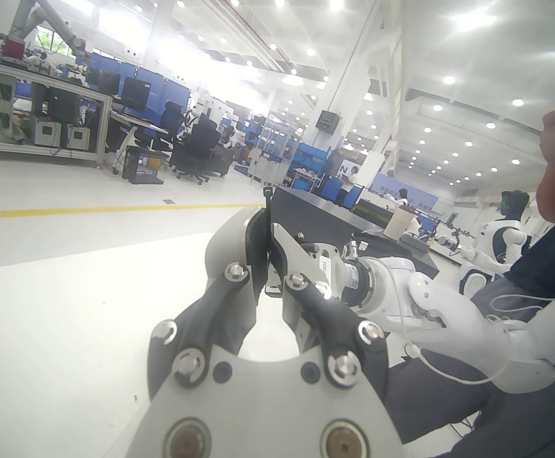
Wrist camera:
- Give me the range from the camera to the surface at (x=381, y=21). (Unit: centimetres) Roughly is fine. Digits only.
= 379
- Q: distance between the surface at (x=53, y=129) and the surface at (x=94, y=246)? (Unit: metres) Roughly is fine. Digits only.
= 1.99
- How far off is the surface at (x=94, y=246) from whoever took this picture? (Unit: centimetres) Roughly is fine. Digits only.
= 151
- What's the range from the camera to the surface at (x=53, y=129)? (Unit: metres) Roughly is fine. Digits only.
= 2.27
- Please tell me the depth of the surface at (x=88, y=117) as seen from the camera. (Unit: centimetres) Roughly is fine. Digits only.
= 264
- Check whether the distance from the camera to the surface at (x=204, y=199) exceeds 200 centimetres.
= Yes
